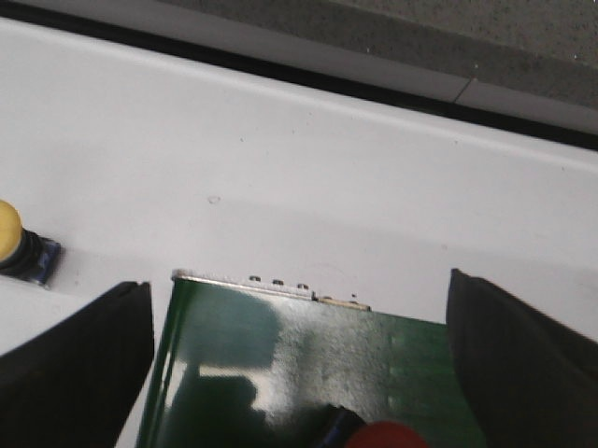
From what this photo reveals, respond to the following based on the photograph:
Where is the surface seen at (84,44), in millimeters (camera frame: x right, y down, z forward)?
(-177, -131, 380)

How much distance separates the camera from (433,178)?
0.378 m

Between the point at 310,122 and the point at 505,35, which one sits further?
the point at 310,122

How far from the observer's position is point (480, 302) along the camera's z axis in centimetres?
9.8

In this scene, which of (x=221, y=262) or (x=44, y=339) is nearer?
(x=44, y=339)

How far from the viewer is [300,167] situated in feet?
1.200

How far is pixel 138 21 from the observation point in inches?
14.56

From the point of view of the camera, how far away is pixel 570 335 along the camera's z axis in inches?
3.09

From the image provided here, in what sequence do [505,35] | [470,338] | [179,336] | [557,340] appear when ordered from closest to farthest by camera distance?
1. [557,340]
2. [470,338]
3. [179,336]
4. [505,35]

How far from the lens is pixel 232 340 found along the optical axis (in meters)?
0.246

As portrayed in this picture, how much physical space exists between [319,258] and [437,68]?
167mm

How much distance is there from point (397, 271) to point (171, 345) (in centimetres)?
17.5

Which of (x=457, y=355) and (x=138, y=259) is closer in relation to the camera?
(x=457, y=355)

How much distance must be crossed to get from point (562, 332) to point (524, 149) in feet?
1.185

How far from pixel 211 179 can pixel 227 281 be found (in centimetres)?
11.8

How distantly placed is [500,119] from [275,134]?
0.649 ft

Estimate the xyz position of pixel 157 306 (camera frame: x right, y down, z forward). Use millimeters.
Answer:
(-96, 70, 311)

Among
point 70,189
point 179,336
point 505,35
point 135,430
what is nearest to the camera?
point 179,336

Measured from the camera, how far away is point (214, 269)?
0.326 metres

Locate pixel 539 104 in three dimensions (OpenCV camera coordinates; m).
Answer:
(0.193, -0.080, 0.372)

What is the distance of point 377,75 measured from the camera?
377 millimetres

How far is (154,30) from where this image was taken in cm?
37.5
